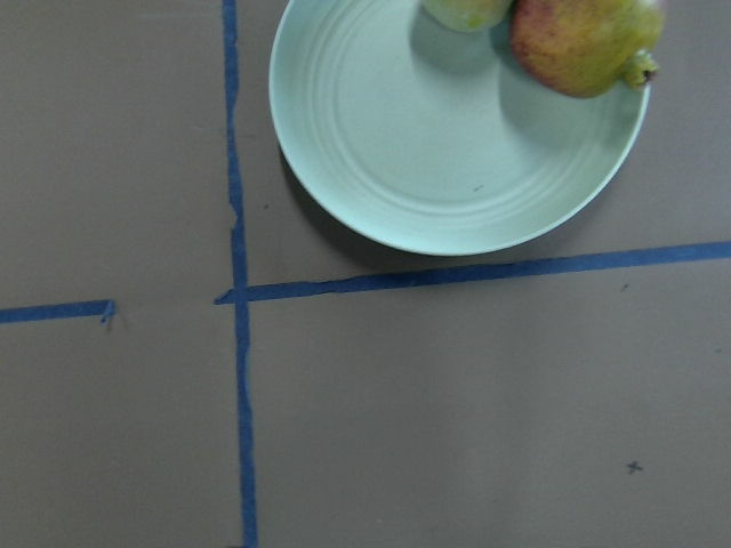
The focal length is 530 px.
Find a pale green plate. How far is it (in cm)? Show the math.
Position in the image: (412, 126)
Edge pixels: (269, 86), (609, 179)
Size in the image = sqrt((609 - 269)^2 + (179 - 86)^2) = 352 px
True size ≈ 21.3 cm
Depth = focal length * true size / size in the image = 530 * 21.3 / 352 = 32.1 cm
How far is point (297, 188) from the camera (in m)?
0.357
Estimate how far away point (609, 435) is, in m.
0.321
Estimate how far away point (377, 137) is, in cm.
34.6
